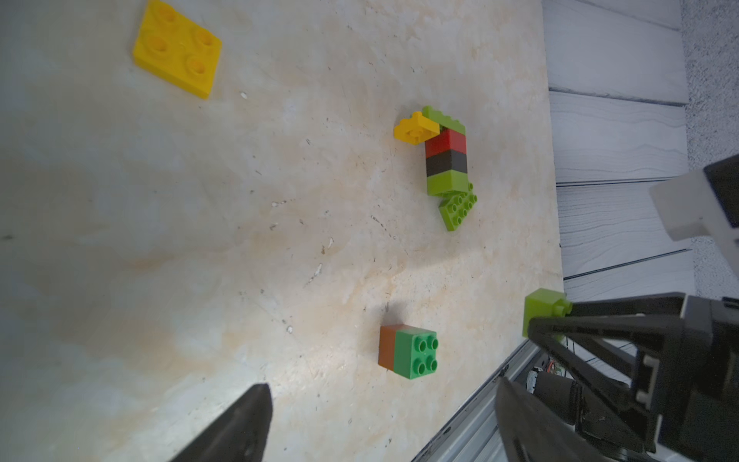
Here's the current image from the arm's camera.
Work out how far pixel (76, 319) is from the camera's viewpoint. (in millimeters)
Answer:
Maybe 111 mm.
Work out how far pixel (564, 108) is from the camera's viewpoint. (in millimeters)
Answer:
Maybe 588 mm.
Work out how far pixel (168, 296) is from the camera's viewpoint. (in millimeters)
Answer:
Maybe 132 mm.
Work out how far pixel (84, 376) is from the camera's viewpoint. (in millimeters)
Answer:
Maybe 112 mm.
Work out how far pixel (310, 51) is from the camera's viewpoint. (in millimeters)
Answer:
Maybe 192 mm.
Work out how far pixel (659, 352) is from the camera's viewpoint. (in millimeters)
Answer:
Maybe 130 mm.
